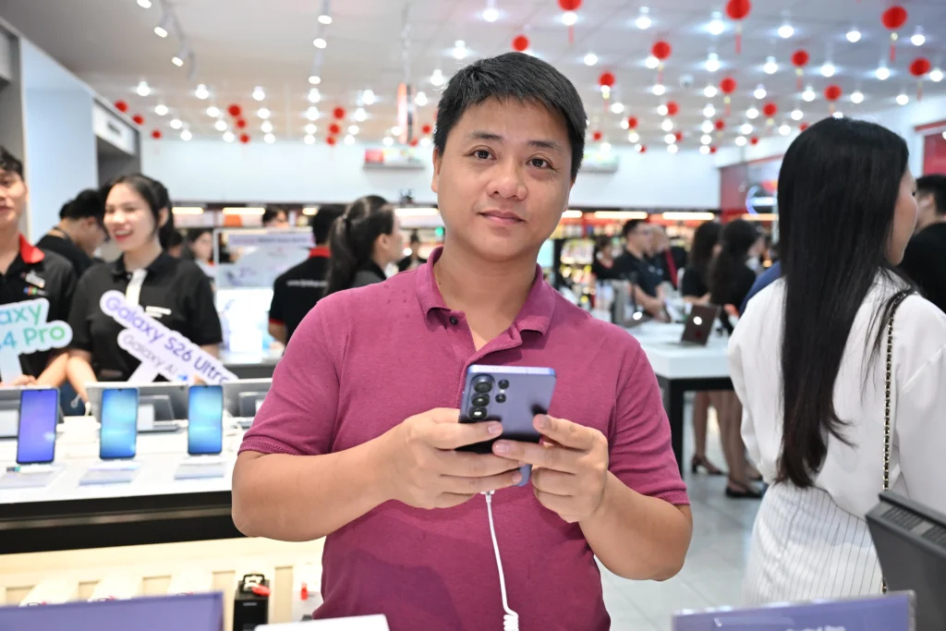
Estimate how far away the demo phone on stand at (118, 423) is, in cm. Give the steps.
Opposite edges: (120, 387), (117, 459)
Real span across the view ≈ 16.8 cm
Apparent span = √((120 - 117)² + (459 - 387)²) = 72 px
Focal length ≈ 840 px
Distance from the camera = focal length · real span / apparent span = 840 · 16.8 / 72 = 196.0 cm
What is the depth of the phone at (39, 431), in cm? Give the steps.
Opposite edges: (40, 388), (34, 464)
Real span across the view ≈ 17.1 cm
Apparent span = √((40 - 34)² + (464 - 388)²) = 76 px
Distance from the camera = focal length · real span / apparent span = 840 · 17.1 / 76 = 189.0 cm
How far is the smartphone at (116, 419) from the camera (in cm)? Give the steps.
Opposite edges: (120, 387), (117, 459)
Real span across the view ≈ 16.8 cm
Apparent span = √((120 - 117)² + (459 - 387)²) = 72 px
Distance from the camera = focal length · real span / apparent span = 840 · 16.8 / 72 = 196.0 cm
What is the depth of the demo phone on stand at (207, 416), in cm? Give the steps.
Opposite edges: (204, 385), (204, 455)
Real span across the view ≈ 16.8 cm
Apparent span = 455 - 385 = 70 px
Distance from the camera = focal length · real span / apparent span = 840 · 16.8 / 70 = 201.6 cm
